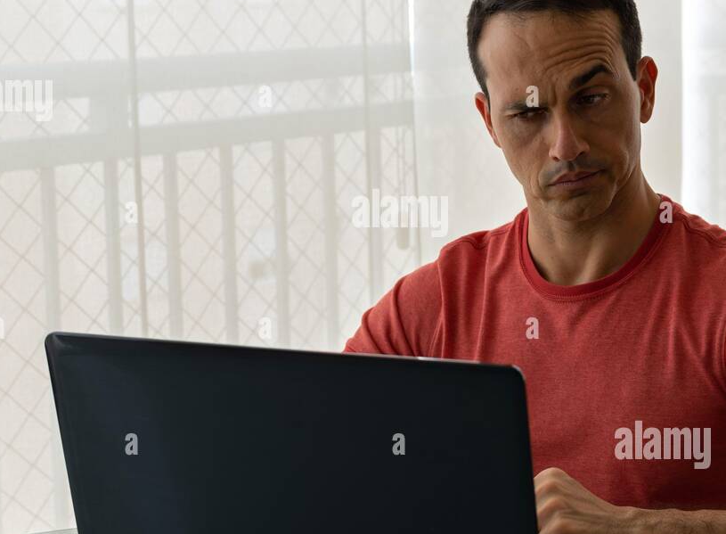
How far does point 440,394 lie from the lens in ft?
2.57

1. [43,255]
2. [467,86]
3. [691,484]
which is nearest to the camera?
[691,484]

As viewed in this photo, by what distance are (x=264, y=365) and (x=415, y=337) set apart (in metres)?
0.74

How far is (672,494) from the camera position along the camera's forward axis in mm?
1306

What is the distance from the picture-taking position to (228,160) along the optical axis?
276 cm

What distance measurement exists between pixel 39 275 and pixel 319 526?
1.75m

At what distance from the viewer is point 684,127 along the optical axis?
3.38 m

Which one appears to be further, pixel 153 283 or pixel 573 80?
pixel 153 283

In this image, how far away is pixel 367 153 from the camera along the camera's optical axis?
9.68 ft

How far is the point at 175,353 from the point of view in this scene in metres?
0.86

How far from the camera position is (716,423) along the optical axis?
1.32 metres

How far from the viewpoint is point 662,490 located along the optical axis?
1302mm

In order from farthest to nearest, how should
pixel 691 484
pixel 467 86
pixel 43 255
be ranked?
pixel 467 86 → pixel 43 255 → pixel 691 484

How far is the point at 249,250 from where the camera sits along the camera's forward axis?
2794 millimetres

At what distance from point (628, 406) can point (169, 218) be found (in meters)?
1.52

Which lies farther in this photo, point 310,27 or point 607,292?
point 310,27

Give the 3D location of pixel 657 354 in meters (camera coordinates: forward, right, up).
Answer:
(1.34, 0.32, -0.10)

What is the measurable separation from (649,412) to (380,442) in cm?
60

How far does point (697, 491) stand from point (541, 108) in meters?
0.46

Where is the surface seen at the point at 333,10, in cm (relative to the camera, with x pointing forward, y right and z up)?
(284, -7, 59)

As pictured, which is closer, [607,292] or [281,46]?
[607,292]

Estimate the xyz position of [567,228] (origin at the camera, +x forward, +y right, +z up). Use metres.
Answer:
(1.45, 0.24, 0.05)

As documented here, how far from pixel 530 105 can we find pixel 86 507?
72 cm
